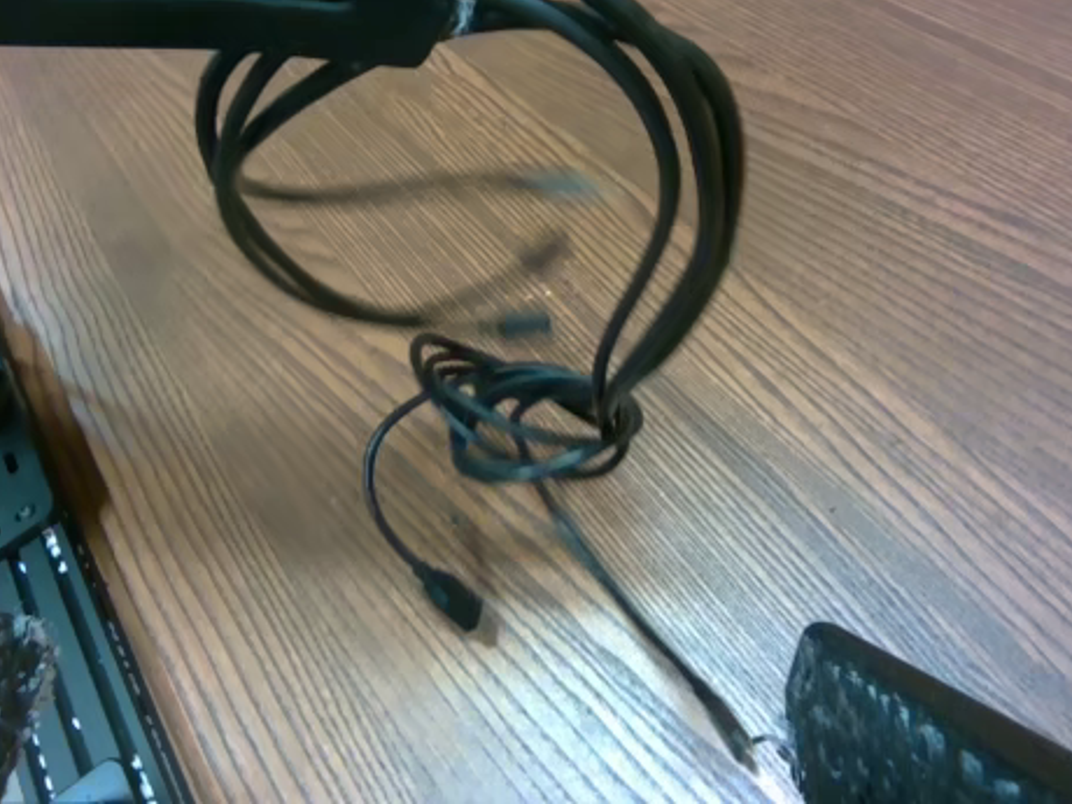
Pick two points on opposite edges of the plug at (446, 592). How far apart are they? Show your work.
Real span ≈ 3.5 cm
Opposite edges: (421, 569), (478, 620)
Span in the image = √((478 − 421)² + (620 − 569)²) = 76 px
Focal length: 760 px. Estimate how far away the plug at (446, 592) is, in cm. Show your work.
Depth = focal length × real span ÷ span in the image = 760 × 3.5 ÷ 76 = 35.0 cm
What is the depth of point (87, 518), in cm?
41.5
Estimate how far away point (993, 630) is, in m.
0.296
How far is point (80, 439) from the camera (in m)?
0.444
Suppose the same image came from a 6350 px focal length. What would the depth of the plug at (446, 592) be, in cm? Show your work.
Depth = focal length × real span ÷ span in the image = 6350 × 3.5 ÷ 76 = 292.4 cm
